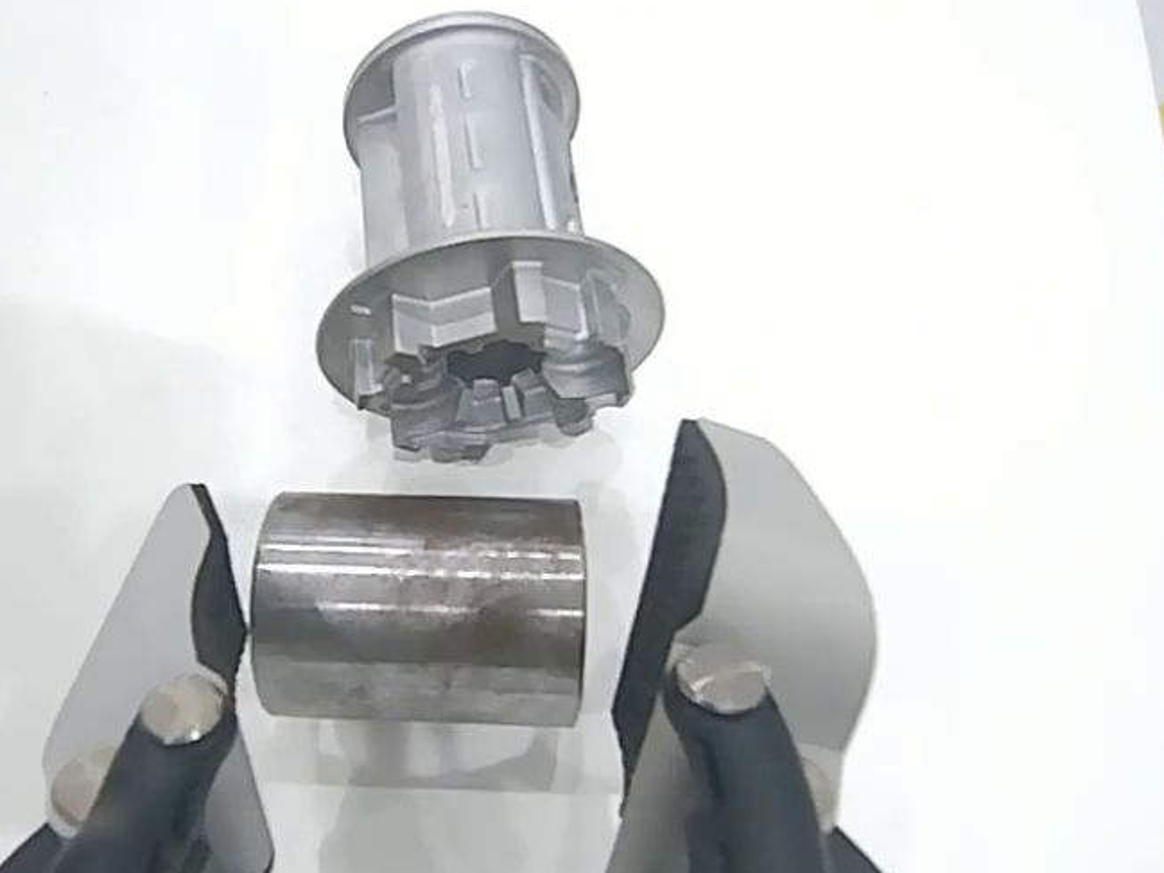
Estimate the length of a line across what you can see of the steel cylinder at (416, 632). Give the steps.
Real size ≈ 3.3 cm
Edges: (414, 721), (420, 497)
Apparent size = √((420 − 414)² + (721 − 497)²) = 224 px
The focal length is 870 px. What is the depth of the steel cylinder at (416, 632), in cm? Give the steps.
Depth = focal length × real size / apparent size = 870 × 3.3 / 224 = 12.8 cm
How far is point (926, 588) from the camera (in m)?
0.166
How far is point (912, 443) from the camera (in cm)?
17.4
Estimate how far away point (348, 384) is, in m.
0.151
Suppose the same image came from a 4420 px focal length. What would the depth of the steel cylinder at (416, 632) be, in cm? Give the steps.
Depth = focal length × real size / apparent size = 4420 × 3.3 / 224 = 65.1 cm
